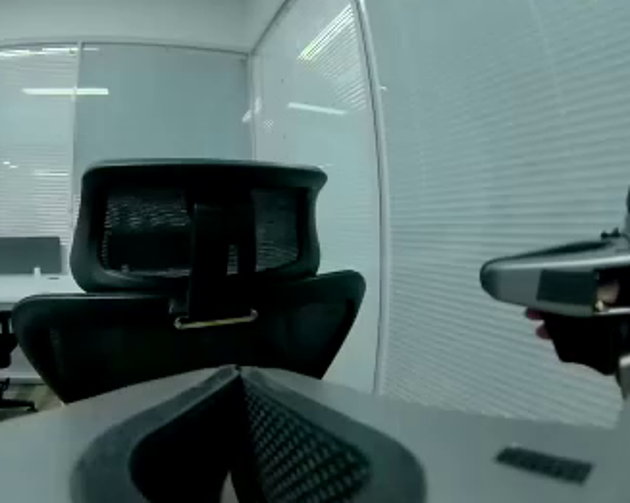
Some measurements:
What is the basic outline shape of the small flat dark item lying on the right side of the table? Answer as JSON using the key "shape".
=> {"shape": "rectangle"}
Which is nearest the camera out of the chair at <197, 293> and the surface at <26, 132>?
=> The chair at <197, 293>.
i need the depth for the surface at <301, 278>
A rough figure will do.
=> Roughly 395 millimetres.
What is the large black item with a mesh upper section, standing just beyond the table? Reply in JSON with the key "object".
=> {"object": "office chair"}
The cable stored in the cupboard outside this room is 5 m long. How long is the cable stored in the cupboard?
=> The cable in the cupboard is 5 m long.
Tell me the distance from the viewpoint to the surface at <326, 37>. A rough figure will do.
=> Roughly 1209 millimetres.
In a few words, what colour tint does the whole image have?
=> A cool, greenish-blue tint
